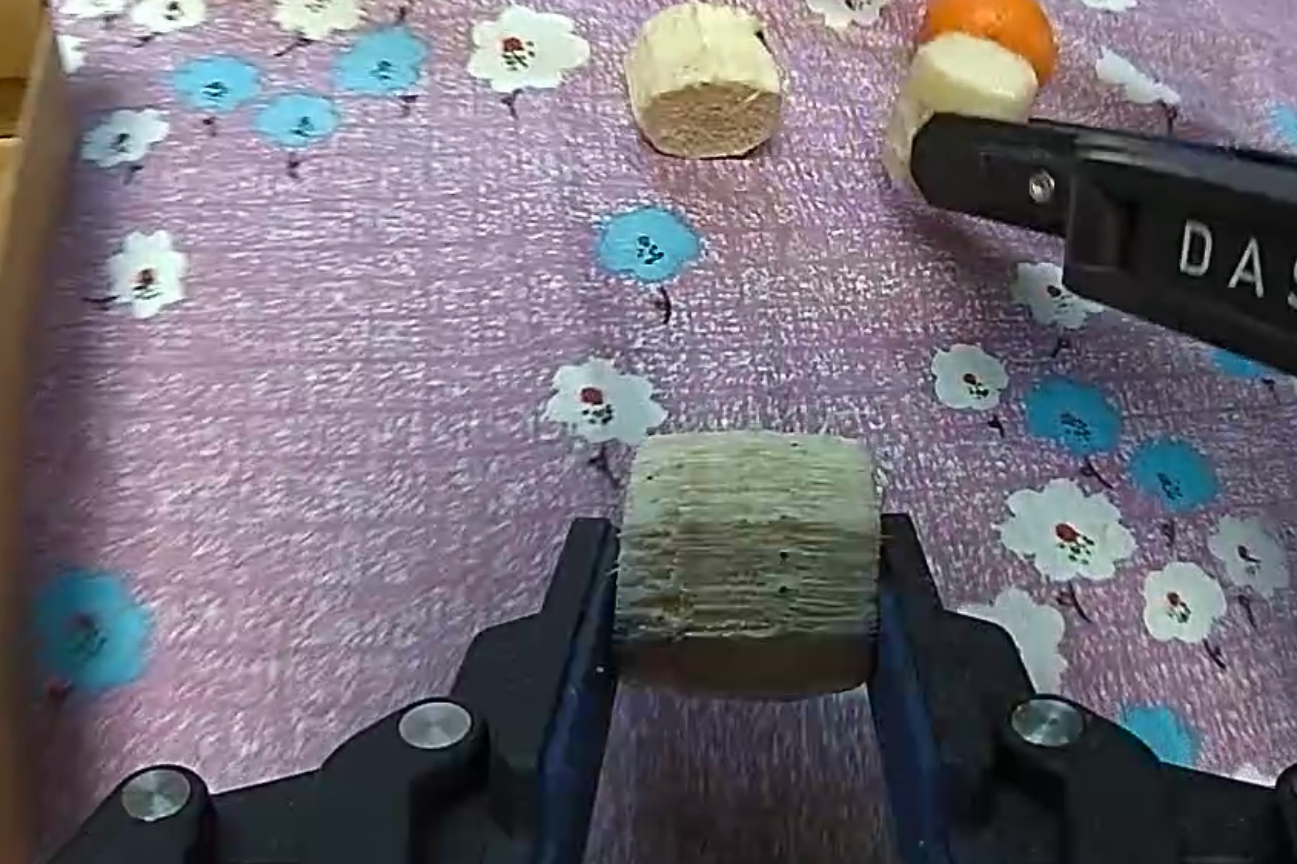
Nearer to camera: the orange at pixel 993,9, or the pale cylindrical chunk at pixel 746,584?
Answer:
the pale cylindrical chunk
How wide is the pale cylindrical chunk at pixel 746,584, for grasping purposes?
Answer:
2.9cm
